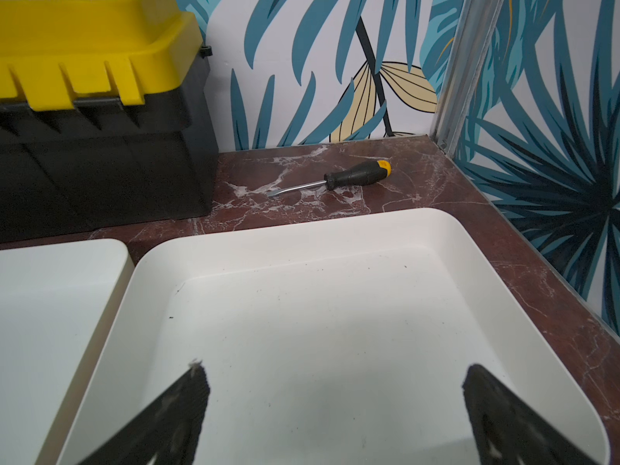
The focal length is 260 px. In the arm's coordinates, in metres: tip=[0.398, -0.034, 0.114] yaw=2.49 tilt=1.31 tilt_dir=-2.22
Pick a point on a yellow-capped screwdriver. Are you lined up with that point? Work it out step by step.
Yellow-capped screwdriver: at (343, 177)
Spot straight below the gripper: (332, 444)
Gap right in the image ≈ 0.009 m
Gap up in the image ≈ 0.254 m
Image right, in the arm's axes = (cos(yaw), sin(yaw)) = (cos(2.49), sin(2.49)) = (-0.795, 0.606)
Image up, in the arm's axes = (-sin(yaw), cos(yaw)) = (-0.606, -0.795)
Move = gap right × image right + gap up × image up = 0.009 × (-0.795, 0.606) + 0.254 × (-0.606, -0.795) = (-0.161, -0.196) m
New position = tip + move = (0.398, -0.034) + (-0.161, -0.196) = (0.237, -0.230) m
Length of the move = √((-0.161)² + (-0.196)²) = 0.254 m
Lined up (within 0.02 m)? 0.254 ≥ 0.02, so no
